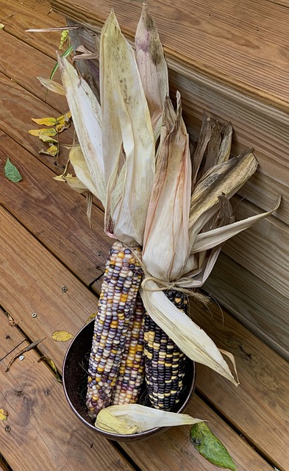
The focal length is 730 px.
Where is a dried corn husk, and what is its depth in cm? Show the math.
Pixel: (124, 137)
Opposite edges: (113, 13), (133, 245)
Size in pixels = √((133 - 113)² + (245 - 13)²) = 233 px
Real size ≈ 21.6 cm
Distance = focal length · real size / size in pixels = 730 · 21.6 / 233 = 67.7 cm
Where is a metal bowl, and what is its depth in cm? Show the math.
Pixel: (80, 385)
Opposite edges: (62, 368), (183, 411)
Size in pixels = √((183 - 62)² + (411 - 368)²) = 128 px
Real size ≈ 13.5 cm
Distance = focal length · real size / size in pixels = 730 · 13.5 / 128 = 77.0 cm
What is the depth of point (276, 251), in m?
0.720
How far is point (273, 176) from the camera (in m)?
0.668
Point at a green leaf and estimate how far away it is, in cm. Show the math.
Pixel: (210, 447)
Opposite edges: (193, 425), (232, 470)
Size in pixels = √((232 - 193)² + (470 - 425)²) = 60 px
Real size ≈ 6.2 cm
Distance = focal length · real size / size in pixels = 730 · 6.2 / 60 = 75.4 cm
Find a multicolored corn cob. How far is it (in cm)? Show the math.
Pixel: (111, 325)
Opposite edges: (95, 416), (126, 247)
Size in pixels = √((126 - 95)² + (416 - 247)²) = 172 px
Real size ≈ 16.9 cm
Distance = focal length · real size / size in pixels = 730 · 16.9 / 172 = 71.7 cm
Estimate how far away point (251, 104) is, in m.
0.633
